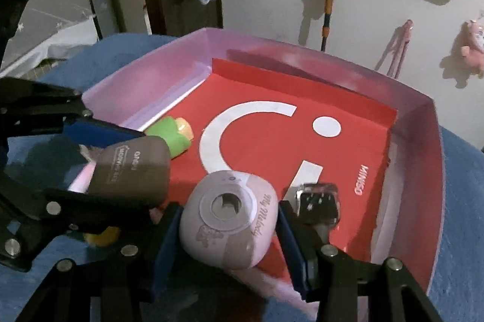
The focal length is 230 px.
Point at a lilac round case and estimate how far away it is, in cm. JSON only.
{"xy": [228, 218], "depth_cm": 10.2}
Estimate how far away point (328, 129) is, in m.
0.24
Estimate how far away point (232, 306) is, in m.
0.13
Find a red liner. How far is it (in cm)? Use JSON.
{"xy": [341, 151], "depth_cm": 21.7}
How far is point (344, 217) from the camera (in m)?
0.17
